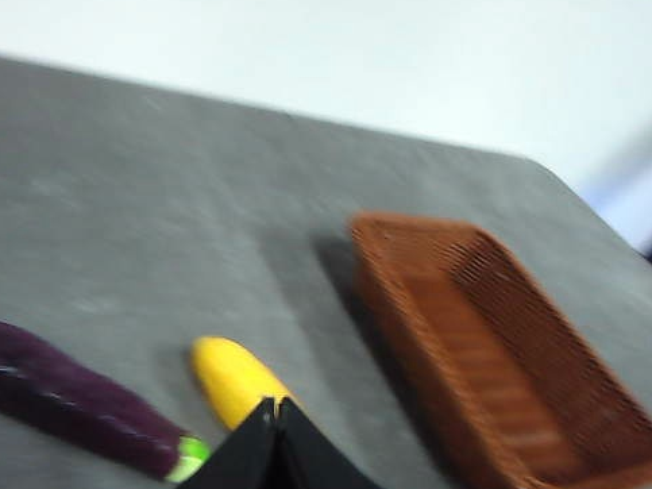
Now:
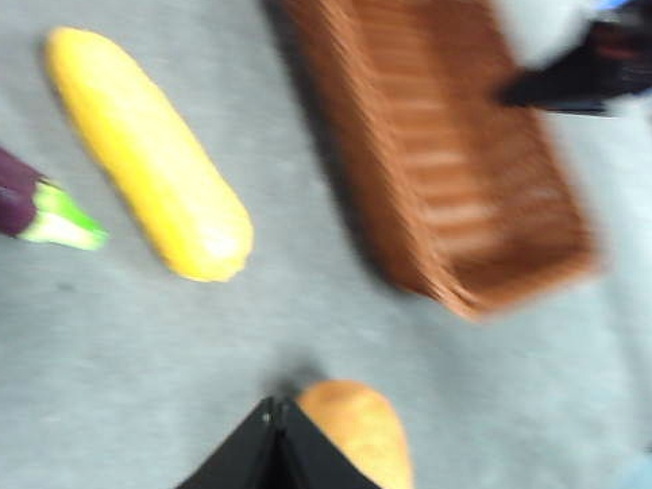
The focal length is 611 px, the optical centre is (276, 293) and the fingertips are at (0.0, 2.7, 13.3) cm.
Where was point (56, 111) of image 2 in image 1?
[196, 393]
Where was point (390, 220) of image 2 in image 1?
[467, 436]
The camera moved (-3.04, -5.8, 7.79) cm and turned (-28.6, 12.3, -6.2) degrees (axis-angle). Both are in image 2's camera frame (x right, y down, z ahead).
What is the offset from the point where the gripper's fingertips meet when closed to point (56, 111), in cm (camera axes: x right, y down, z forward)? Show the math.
Match in image 1: (196, 393)
Lens distortion: small
Without the rotation = (196, 393) rotated by (28.6, -12.3, 6.2) degrees = (52, 56)
Disparity in y = 56 - 111 = -55 px
Pixels from centre = 56 - 293 = -237 px
Depth = (focal length * move down - pixels from centre * move ahead) / disparity = (611 * (-5.8) - (-237) * 7.79) / (-55) = (-3543.8 - (-1846.23)) / (-55) = -1697.57 / (-55) = 30.9 cm
Right of the camera = (x - centre x) * depth / focal length = (56 - 276) * 30.9 / 611 = -11.1 cm
Down from the camera = (y - centre y) * depth / focal length = (111 - 293) * 30.9 / 611 = -9.2 cm
From the fingertips = (right, down, depth) - fingertips = (-11.1, -9.2, 30.9) - (0.0, 2.7, 13.3) = (-11.1, -11.9, 17.6) cm
Between the fingers? no
